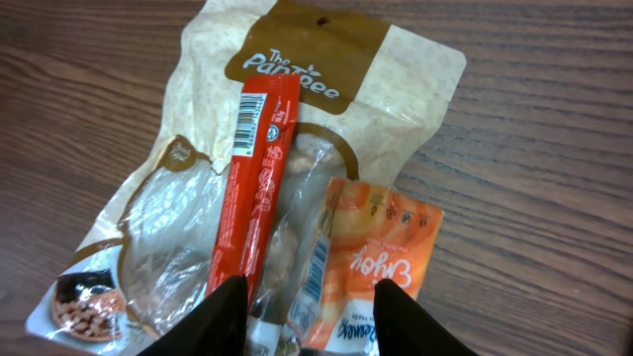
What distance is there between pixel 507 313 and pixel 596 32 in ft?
0.48

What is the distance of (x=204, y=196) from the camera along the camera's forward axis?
175 millimetres

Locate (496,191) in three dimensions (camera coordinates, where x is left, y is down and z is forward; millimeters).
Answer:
(-93, 7, 163)

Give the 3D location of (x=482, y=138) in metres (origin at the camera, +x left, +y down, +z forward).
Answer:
(-0.087, -0.020, 0.166)

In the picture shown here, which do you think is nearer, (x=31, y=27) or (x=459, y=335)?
(x=459, y=335)

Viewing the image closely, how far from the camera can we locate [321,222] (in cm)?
14.0

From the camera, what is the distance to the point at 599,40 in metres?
0.16

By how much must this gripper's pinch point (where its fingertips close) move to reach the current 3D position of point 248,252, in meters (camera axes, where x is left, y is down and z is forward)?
(0.028, -0.001, 0.046)

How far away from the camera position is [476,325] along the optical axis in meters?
0.16

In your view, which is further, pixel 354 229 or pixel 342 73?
pixel 342 73

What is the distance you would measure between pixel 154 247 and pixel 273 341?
8.1cm

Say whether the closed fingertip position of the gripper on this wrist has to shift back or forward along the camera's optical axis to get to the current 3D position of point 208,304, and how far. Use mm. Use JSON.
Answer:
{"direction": "back", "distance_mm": 21}

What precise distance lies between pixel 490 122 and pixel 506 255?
2.70 inches

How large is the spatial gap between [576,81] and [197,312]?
0.645 ft

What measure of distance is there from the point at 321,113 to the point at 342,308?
8.8 centimetres

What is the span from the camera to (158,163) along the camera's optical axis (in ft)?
0.61

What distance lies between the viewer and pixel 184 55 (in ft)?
0.61

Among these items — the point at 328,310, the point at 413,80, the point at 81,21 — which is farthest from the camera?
the point at 81,21

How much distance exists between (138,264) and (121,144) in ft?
0.27

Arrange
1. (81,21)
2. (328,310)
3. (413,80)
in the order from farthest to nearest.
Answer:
(81,21) → (413,80) → (328,310)

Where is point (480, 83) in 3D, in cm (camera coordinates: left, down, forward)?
(-8.7, -4.9, 16.7)

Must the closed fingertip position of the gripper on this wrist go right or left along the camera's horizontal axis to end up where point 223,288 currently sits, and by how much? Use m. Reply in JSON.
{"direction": "left", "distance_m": 0.023}

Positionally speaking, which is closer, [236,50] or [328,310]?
[328,310]

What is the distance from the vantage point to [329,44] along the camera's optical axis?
16.6 cm

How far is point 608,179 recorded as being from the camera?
6.06 inches

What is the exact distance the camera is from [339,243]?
137 mm

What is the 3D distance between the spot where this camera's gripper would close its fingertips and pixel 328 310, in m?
0.05
